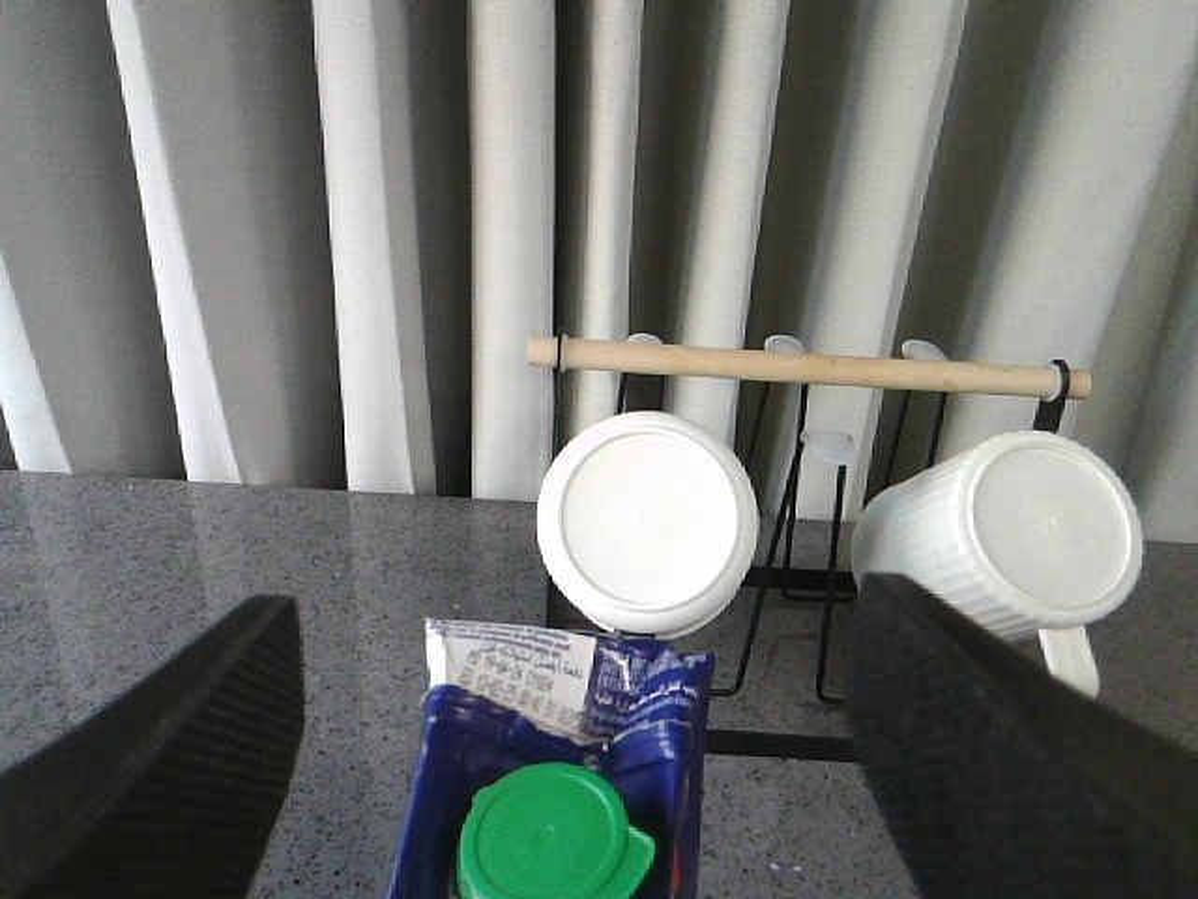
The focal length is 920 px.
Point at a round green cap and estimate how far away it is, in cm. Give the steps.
Location: (556, 840)
Edges: (461, 830), (641, 830)
Size in the image = 641 - 461 = 180 px
Real size: about 3.4 cm
Depth = focal length * real size / size in the image = 920 * 3.4 / 180 = 17.4 cm
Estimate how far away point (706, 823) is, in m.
0.407
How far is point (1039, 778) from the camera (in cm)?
7.2
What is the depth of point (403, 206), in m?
0.528
